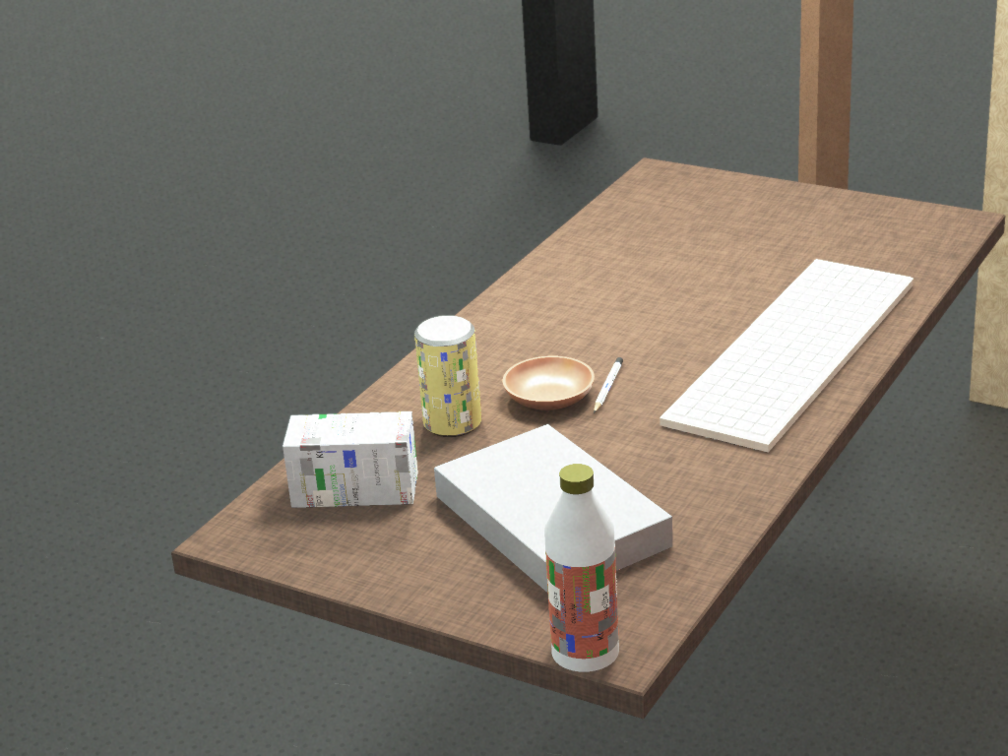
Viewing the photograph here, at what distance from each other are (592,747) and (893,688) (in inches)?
18.85

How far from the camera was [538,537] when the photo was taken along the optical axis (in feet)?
5.938

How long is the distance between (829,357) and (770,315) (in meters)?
0.124

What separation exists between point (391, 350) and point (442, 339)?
1.905 meters

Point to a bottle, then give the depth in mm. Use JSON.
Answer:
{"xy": [581, 576], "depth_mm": 1632}

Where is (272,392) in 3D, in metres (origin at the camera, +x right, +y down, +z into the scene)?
(-0.473, 0.029, 3.777)

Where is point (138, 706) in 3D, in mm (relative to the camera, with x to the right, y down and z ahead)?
(-577, 518, 2923)

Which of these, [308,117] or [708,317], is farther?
[308,117]

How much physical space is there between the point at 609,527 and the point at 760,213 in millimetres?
990

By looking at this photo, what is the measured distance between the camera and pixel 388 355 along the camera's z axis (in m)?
3.881

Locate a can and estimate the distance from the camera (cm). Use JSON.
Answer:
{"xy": [448, 376], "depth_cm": 201.6}

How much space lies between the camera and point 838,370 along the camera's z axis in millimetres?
2127

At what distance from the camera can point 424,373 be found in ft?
6.647

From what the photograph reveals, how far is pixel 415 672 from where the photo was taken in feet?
9.687

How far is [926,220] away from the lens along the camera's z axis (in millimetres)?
2467

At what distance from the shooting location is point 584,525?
1617mm

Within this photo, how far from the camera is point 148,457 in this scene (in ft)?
11.758

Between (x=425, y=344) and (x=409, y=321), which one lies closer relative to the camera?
(x=425, y=344)

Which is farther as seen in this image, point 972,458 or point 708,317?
point 972,458
